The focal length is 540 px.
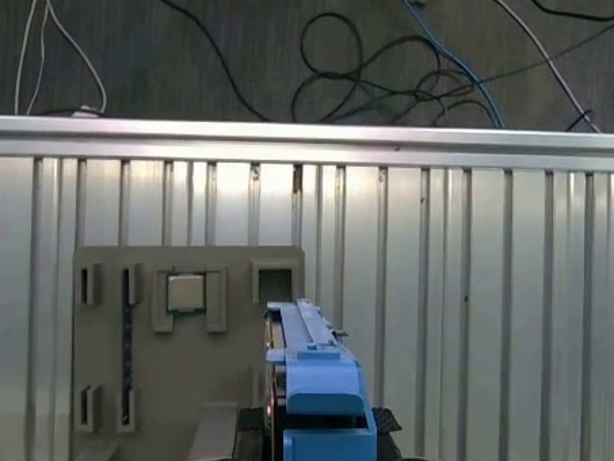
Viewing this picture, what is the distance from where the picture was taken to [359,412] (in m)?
0.127

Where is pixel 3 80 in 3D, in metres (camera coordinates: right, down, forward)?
(-0.751, -0.371, 1.279)

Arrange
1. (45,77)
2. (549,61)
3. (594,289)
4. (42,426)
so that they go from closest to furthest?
(42,426)
(594,289)
(45,77)
(549,61)

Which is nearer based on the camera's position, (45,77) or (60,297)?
(60,297)

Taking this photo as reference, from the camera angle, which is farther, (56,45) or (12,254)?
(56,45)

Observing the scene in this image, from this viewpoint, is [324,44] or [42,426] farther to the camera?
[324,44]

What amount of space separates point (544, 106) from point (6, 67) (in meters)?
1.360

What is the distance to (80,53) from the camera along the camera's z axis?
1.295 m

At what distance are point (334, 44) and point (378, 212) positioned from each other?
95.2 centimetres

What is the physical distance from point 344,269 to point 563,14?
1255 mm

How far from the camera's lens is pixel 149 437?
0.477m

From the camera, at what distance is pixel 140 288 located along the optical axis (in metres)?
0.474

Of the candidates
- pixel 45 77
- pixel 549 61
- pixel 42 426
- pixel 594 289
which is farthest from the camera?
pixel 549 61

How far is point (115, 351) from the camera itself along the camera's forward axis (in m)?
0.475

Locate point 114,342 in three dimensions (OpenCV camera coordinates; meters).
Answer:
(-0.173, 0.101, 0.475)

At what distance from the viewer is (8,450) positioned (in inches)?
18.68

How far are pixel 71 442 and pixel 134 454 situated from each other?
0.062m

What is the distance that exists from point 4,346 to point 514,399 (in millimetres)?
476

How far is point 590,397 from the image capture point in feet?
1.719

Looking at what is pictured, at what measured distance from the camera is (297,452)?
12.1 centimetres

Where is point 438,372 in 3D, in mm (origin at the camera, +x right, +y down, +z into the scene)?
(122, 133, 511)

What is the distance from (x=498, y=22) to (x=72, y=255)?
1.279 m

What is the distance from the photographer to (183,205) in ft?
1.615
